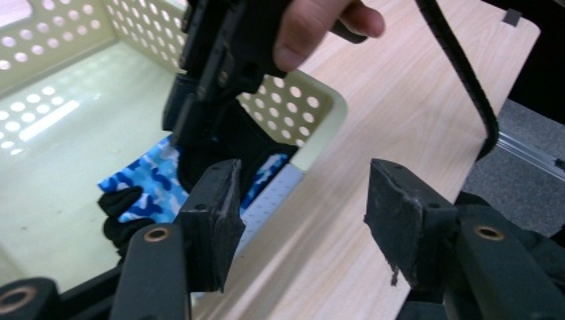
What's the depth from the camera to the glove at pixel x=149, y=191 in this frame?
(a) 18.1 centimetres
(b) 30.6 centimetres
a
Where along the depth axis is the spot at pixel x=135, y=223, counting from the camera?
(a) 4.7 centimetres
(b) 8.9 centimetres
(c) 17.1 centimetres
c
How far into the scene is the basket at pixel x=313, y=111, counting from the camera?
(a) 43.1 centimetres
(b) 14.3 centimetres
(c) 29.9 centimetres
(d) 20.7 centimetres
d
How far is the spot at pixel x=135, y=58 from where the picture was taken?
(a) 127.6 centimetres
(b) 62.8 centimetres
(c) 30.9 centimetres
c
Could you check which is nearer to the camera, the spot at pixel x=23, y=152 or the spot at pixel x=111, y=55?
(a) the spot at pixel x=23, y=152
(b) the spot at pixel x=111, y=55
a
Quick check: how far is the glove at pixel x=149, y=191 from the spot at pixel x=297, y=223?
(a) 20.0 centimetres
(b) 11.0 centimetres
b
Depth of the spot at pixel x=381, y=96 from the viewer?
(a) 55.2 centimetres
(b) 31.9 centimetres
b
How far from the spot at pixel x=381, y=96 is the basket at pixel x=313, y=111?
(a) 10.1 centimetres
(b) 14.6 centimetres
b
